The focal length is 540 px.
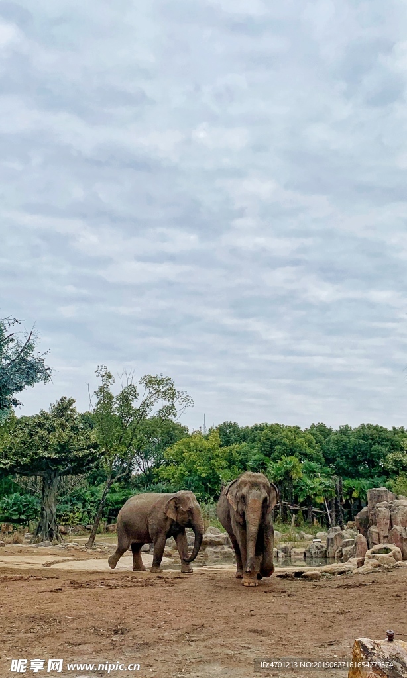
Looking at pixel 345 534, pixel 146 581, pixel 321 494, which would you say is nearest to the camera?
pixel 146 581

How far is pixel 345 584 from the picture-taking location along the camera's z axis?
10914mm

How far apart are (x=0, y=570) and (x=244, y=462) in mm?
33045

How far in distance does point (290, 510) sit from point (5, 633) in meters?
35.6

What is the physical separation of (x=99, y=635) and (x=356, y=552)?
47.9 ft

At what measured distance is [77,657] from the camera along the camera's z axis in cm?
564

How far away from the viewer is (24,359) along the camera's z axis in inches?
760

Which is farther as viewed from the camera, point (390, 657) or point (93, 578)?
point (93, 578)

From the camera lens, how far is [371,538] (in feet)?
62.7

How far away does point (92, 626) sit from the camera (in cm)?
688

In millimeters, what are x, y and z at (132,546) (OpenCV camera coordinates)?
(-2047, 6025, 15766)

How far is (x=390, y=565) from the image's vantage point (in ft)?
44.7

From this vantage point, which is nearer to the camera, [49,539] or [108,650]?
[108,650]

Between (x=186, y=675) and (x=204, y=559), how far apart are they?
18.9 m

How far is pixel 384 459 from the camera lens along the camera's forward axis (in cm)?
4294

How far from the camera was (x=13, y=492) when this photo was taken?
129 feet

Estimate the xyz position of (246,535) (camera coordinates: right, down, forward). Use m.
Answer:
(0.92, 4.23, 11.67)

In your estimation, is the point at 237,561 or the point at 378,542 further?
the point at 378,542

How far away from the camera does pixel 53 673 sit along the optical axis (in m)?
5.21

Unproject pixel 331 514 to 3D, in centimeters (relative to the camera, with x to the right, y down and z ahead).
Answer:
(904, 1241, 3834)

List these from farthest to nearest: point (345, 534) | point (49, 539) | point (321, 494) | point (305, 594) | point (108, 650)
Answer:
point (321, 494) → point (49, 539) → point (345, 534) → point (305, 594) → point (108, 650)

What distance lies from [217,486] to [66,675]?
39.6m

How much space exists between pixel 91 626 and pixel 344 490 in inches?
1474
